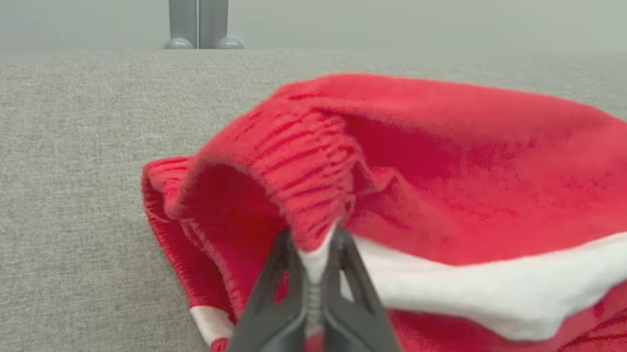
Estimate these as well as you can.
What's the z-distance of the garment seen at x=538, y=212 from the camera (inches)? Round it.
6
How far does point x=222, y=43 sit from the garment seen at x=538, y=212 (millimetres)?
560
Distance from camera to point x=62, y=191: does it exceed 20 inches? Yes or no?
No
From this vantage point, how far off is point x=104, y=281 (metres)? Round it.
0.17
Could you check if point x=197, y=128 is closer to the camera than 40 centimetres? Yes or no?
Yes
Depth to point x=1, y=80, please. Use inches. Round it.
11
